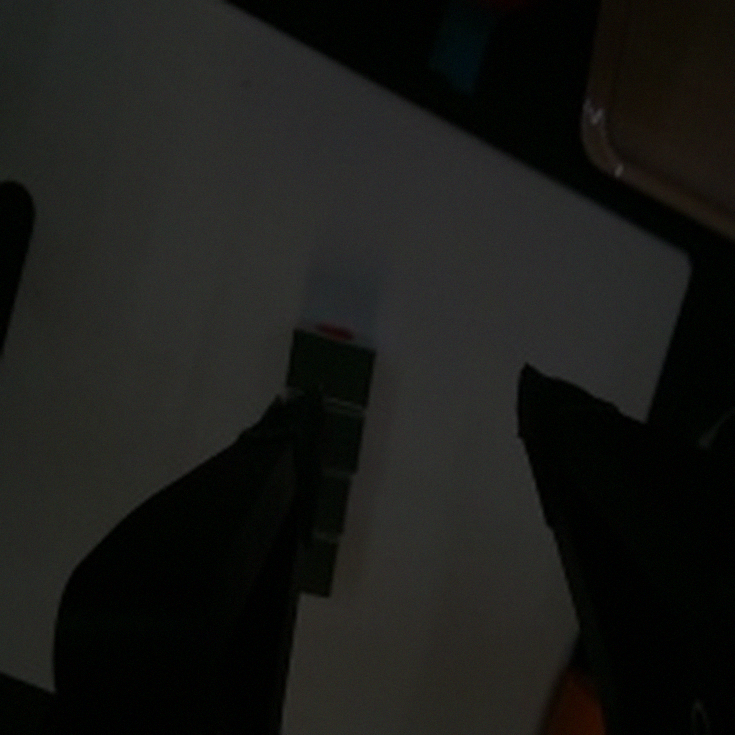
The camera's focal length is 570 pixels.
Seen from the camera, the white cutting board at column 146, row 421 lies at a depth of 31.5 cm.
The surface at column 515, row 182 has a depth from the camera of 30.7 cm.
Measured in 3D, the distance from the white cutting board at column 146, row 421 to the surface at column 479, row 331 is 18.7 cm.
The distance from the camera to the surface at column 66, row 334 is 30.9 cm.
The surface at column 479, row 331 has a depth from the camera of 31.6 cm.
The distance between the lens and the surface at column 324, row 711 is 32.9 cm.
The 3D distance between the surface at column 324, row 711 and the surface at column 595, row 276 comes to 24.1 cm.
